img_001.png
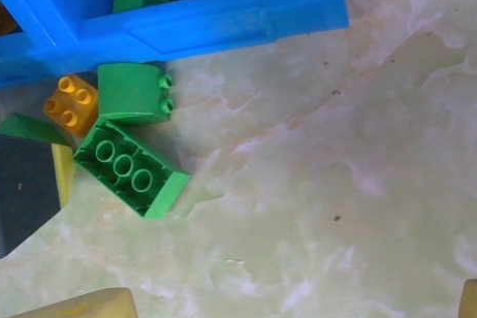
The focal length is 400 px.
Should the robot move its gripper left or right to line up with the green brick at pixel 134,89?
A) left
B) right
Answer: A)
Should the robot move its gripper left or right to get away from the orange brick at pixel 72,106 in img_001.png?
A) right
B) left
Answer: A)
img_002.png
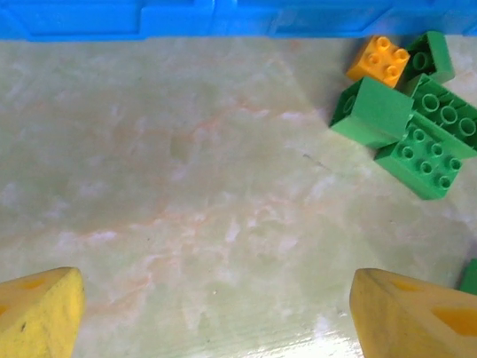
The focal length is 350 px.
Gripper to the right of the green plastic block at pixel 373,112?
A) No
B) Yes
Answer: A)
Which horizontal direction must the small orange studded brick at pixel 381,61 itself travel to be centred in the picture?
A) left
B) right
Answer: A)
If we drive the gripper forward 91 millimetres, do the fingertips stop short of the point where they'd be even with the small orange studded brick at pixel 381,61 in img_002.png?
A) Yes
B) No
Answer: A)
